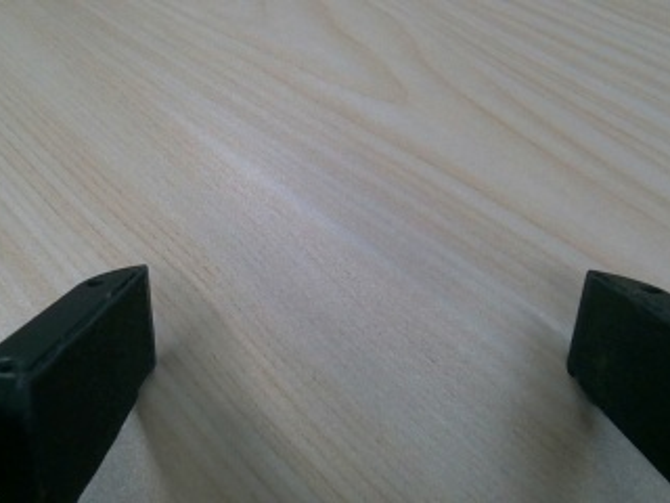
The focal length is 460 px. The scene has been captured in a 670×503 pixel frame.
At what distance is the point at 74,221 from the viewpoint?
113 millimetres

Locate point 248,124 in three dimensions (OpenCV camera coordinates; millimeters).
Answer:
(-25, -36, 130)

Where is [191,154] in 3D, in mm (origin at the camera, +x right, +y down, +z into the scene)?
(-40, -27, 124)

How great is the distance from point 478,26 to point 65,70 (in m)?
0.13

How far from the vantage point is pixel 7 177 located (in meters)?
0.12

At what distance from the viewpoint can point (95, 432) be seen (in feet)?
0.20

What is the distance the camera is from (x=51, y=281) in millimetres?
106

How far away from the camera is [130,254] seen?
0.360ft

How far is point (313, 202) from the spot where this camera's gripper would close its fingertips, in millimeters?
22

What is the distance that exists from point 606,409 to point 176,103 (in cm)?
12.9

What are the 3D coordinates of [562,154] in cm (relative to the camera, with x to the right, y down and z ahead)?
(6.3, -2.7, 12.8)

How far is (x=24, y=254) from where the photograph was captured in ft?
0.36

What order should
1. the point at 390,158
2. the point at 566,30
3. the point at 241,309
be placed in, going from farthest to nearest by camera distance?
the point at 566,30
the point at 390,158
the point at 241,309

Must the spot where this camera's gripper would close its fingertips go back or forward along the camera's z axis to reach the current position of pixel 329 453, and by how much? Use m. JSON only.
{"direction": "back", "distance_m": 0.022}

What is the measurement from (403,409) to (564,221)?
64 millimetres

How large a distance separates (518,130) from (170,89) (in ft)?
0.34

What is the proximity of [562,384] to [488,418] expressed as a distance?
0.060 feet

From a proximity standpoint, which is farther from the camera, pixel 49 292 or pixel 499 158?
pixel 499 158

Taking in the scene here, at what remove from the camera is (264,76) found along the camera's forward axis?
139 millimetres

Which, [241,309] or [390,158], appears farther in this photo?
[390,158]

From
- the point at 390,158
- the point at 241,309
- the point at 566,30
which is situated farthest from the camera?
the point at 566,30

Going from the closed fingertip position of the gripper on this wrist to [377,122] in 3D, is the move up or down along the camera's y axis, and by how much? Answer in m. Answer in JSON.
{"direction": "up", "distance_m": 0.044}

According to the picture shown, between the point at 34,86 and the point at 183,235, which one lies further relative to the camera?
the point at 34,86

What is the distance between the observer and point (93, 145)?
125 millimetres

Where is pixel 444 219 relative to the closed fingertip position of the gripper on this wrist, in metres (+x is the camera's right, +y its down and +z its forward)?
(0.024, -0.015, 0.005)

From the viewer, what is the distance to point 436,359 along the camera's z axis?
0.10 m

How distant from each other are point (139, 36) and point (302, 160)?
7.5cm
